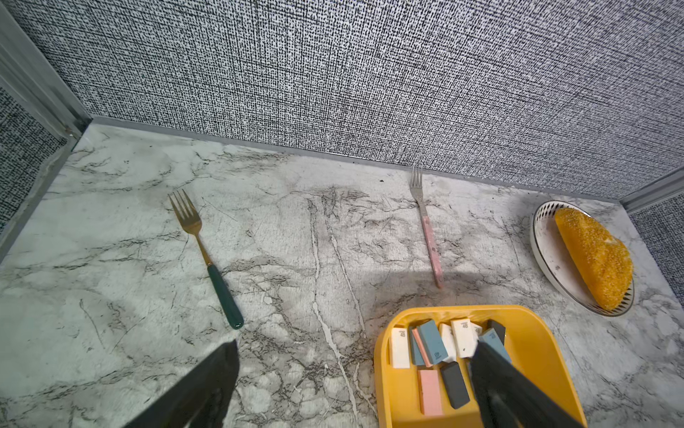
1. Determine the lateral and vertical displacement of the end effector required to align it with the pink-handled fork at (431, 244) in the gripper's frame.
Right 13.5 centimetres / down 12.7 centimetres
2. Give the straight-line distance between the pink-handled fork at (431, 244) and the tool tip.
Around 32.6 centimetres
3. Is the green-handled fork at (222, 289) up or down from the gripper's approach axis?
Down
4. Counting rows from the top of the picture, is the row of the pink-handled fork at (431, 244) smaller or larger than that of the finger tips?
Smaller
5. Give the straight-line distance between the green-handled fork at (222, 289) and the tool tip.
Around 25.3 centimetres
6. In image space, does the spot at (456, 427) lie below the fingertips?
Yes
